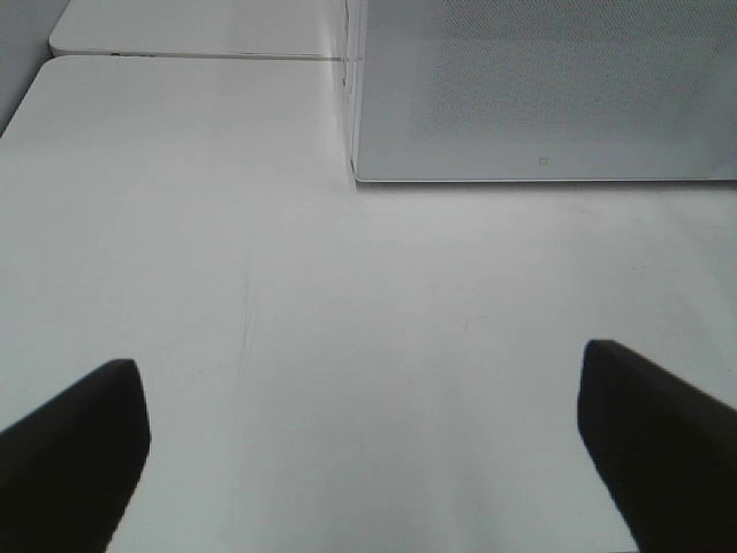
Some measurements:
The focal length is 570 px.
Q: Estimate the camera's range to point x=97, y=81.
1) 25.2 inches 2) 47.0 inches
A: 1) 25.2 inches
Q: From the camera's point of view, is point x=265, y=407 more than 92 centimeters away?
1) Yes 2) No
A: 2) No
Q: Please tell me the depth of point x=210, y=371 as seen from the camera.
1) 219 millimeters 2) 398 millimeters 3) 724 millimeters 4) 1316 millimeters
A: 2) 398 millimeters
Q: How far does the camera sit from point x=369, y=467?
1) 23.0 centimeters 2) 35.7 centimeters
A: 2) 35.7 centimeters
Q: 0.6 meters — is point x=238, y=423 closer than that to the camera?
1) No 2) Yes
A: 2) Yes
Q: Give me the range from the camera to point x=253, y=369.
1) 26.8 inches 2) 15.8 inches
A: 2) 15.8 inches
